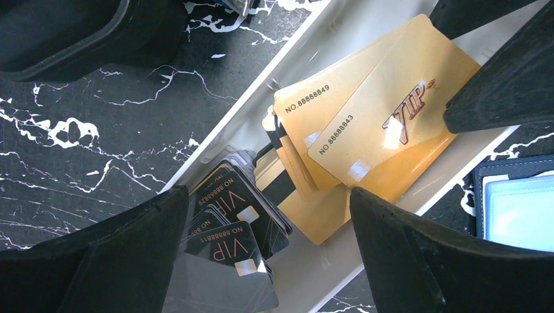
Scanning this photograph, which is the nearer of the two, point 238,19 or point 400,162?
point 400,162

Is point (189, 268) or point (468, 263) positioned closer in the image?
point (468, 263)

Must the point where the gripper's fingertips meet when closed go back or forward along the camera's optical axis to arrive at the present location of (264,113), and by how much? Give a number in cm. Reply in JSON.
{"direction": "forward", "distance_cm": 5.7}

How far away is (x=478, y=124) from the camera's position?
0.102 m

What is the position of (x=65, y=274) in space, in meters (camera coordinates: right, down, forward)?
(-0.046, 0.026, 0.062)

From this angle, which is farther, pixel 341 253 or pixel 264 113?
pixel 264 113

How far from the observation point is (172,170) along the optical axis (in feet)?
0.733

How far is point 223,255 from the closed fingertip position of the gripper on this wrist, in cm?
4.3

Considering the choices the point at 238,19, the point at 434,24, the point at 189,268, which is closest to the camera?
the point at 434,24

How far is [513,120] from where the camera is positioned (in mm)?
98

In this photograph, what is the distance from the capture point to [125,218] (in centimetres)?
9.7

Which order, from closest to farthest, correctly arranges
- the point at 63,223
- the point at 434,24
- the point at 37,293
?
1. the point at 37,293
2. the point at 434,24
3. the point at 63,223

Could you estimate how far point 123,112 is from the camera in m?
0.219

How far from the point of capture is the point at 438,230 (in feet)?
0.286

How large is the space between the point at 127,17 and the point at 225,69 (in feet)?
0.353

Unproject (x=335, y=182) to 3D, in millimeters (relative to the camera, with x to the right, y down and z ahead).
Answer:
(34, 13, 151)

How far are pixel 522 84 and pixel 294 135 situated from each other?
0.091 m

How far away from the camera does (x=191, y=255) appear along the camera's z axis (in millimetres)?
156

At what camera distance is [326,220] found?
0.540 feet

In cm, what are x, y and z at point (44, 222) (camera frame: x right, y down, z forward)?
(-19.8, 5.5, 24.2)

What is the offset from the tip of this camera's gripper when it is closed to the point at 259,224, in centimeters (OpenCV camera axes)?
(-0.4, 1.9, 1.0)

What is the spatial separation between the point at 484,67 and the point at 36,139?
0.298 m

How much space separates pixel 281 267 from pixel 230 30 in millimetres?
164

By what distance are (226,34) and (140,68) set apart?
0.070 meters

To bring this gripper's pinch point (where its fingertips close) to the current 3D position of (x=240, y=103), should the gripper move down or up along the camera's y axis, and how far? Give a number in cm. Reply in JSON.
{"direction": "up", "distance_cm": 4.3}

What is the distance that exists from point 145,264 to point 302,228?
0.092m

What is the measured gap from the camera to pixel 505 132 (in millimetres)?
120
